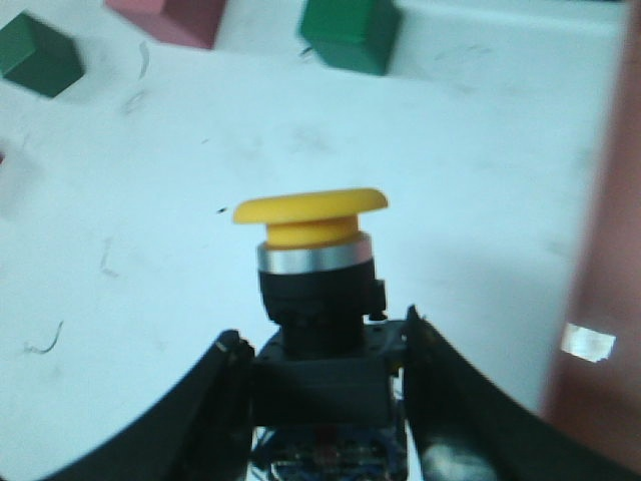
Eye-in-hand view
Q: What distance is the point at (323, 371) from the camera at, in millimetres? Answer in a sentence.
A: From where the picture was taken, the point at (323, 371) is about 100mm away.
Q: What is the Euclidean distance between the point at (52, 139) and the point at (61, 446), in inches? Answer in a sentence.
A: The actual distance between the point at (52, 139) and the point at (61, 446) is close to 10.5in.
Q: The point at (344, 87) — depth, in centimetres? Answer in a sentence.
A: The point at (344, 87) lies at roughly 35.9cm from the camera.
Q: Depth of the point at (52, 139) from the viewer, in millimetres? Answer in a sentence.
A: From the lens, the point at (52, 139) is about 460mm away.
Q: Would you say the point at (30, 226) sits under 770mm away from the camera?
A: yes
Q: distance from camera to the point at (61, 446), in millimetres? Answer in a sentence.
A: From the viewpoint of this photo, the point at (61, 446) is 401mm away.
